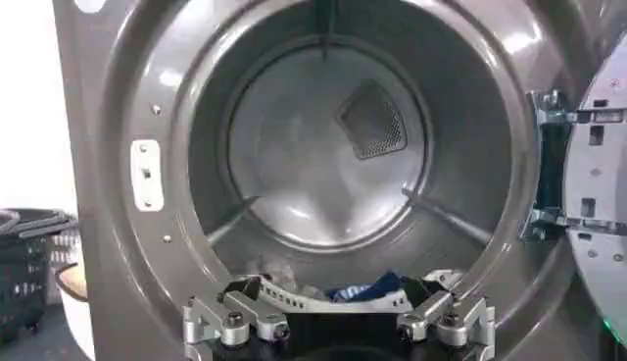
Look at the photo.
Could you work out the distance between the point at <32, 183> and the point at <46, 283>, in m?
Somewhere around 0.021m.
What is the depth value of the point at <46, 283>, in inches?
I'd estimate 2.6in.
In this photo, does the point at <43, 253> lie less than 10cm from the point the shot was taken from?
Yes.
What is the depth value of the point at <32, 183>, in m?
Looks like 0.068m.
